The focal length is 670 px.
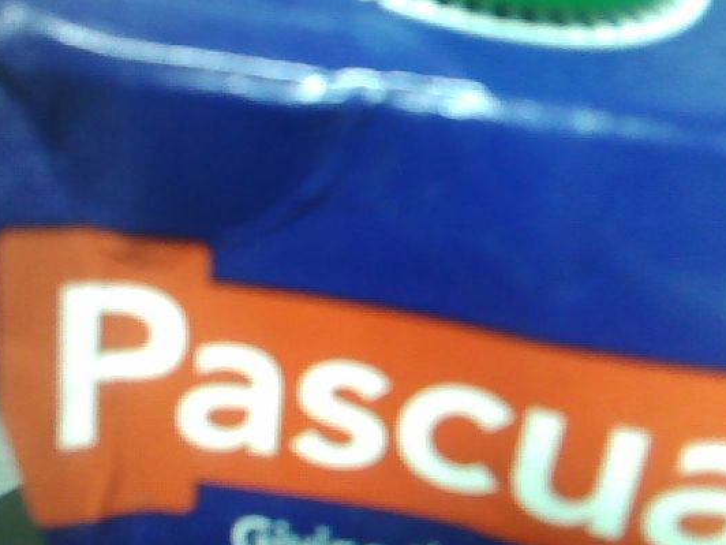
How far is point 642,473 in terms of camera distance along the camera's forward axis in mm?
36

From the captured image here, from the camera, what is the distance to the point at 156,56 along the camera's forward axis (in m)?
0.03

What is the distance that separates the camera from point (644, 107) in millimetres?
31

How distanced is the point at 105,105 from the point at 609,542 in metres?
0.03

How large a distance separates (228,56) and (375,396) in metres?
0.02

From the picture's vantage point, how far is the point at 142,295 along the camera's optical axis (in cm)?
3.5

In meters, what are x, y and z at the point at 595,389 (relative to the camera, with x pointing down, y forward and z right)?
(0.006, 0.035, 0.012)

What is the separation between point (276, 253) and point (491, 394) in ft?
0.04

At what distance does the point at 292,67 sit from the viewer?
0.100 ft

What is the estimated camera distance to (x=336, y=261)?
33 millimetres

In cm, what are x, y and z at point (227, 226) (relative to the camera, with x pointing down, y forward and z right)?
(-0.2, 3.3, -0.7)

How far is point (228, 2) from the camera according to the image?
32 millimetres

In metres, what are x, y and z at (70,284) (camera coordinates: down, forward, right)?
(0.001, 0.035, -0.015)

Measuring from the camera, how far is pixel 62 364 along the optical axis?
0.120 ft

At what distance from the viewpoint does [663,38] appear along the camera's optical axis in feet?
0.11
